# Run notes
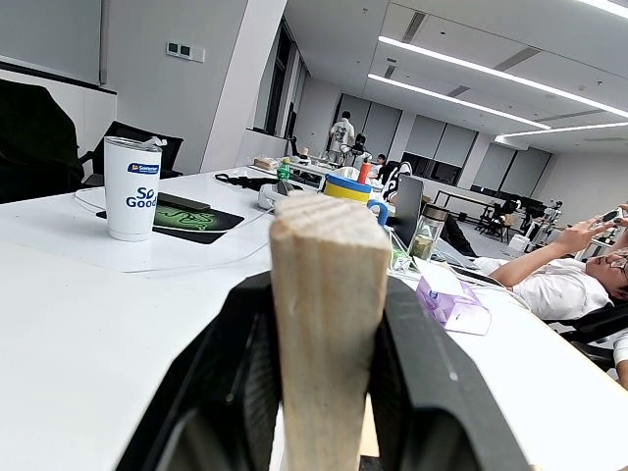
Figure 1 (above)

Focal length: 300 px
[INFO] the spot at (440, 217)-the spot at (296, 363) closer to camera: The spot at (296, 363)
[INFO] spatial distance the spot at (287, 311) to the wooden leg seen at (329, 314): 0.9 centimeters
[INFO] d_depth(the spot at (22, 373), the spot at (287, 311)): 18.5 centimeters
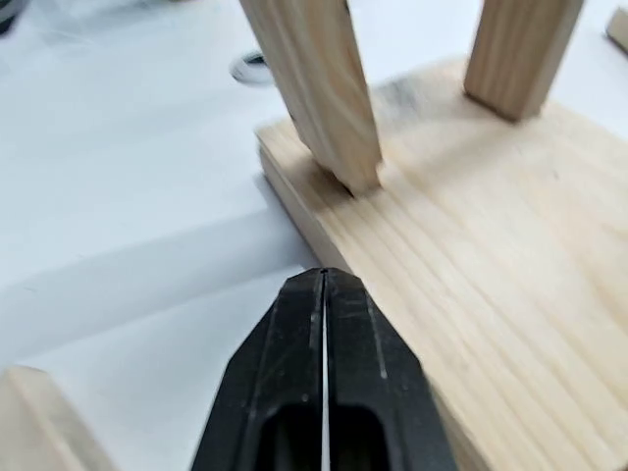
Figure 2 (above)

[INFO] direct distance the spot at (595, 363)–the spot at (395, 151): 10.1 centimeters
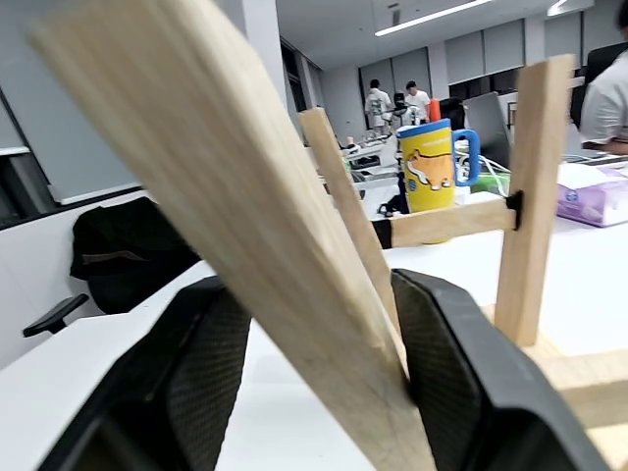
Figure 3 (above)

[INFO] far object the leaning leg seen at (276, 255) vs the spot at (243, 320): The spot at (243, 320)
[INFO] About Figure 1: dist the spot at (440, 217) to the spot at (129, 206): 70.0 centimeters
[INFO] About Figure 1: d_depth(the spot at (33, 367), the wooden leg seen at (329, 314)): 19.4 centimeters
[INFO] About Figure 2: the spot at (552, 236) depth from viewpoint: 10.0 centimeters
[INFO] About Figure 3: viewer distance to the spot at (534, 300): 21.1 centimeters
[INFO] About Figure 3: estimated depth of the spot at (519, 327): 22.0 centimeters
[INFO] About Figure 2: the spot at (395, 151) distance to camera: 13.2 centimeters
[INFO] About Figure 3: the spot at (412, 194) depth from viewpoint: 54.6 centimeters
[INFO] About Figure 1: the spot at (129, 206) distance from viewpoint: 51.4 centimeters
